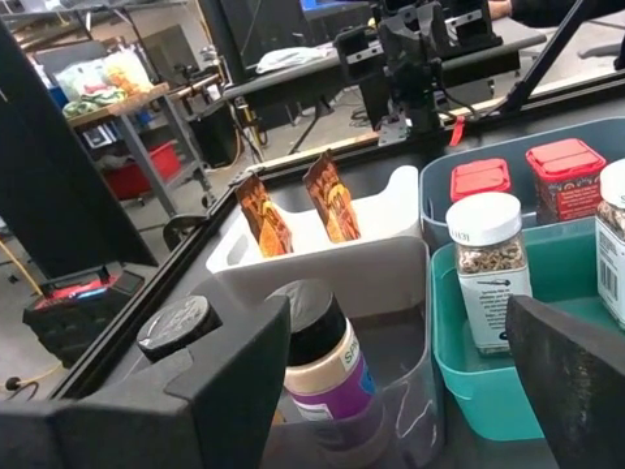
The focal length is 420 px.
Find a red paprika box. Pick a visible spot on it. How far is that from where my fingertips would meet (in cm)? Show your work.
Where the fingertips would meet: pixel (400, 311), depth ≈ 11.0 cm
Red paprika box: pixel (481, 176), depth ≈ 35.6 cm
Ahead = object depth - fingertip depth = 35.6 - 11.0 = 24.6 cm
Right of the fingertips ≈ 9.1 cm
Down from the fingertips ≈ -7.1 cm
Total distance = √(ahead² + right² + down²) = √(24.6² + 9.1² + (-7.1)²) = 27.2 cm
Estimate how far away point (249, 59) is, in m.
1.206
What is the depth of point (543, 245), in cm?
30.2
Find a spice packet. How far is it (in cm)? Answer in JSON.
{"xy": [330, 196], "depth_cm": 39.3}
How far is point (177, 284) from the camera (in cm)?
56.2
